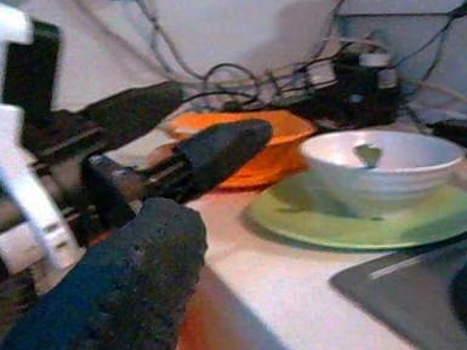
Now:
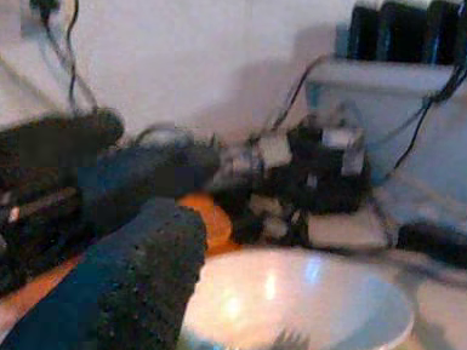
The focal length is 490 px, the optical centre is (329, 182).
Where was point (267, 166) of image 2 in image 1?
[316, 88]
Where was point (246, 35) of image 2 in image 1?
out of view
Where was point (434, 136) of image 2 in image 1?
[456, 48]
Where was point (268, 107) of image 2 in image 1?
[308, 41]
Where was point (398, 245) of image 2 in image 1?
[434, 138]
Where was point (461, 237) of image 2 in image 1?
out of view
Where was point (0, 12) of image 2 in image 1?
out of view
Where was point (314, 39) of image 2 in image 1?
out of view
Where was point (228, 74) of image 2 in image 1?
[273, 15]
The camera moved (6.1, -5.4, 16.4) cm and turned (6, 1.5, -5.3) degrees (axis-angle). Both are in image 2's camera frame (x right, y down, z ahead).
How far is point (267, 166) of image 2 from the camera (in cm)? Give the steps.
In image 1: (316, 88)
Lens distortion: small
With the camera's turn undone = (316, 88) rotated by (-6, -1.5, 5.3) degrees = (310, 139)
Shift in x = 310 - 267 = 43 px
Pixels from centre = 310 - 329 = -19 px
Depth = (focal length * move right - pixels from centre * move ahead) / shift = (490 * 6.1 - (-19) * 16.4) / 43 = (2989 - (-311.6)) / 43 = 3300.6 / 43 = 76.8 cm
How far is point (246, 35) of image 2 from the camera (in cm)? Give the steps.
In image 1: out of view, so can't triangulate
Estimated depth ≈ 84.0 cm
